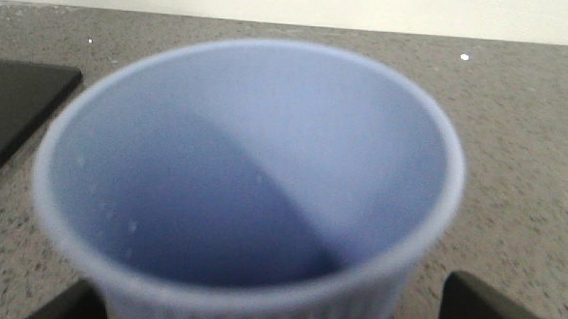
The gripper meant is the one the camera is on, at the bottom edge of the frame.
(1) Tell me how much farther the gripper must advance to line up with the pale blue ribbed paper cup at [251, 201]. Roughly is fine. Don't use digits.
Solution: thirty-seven millimetres
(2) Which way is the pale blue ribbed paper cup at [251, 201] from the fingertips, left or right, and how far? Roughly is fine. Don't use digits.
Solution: left: nine millimetres
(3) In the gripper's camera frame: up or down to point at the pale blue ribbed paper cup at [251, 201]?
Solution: up
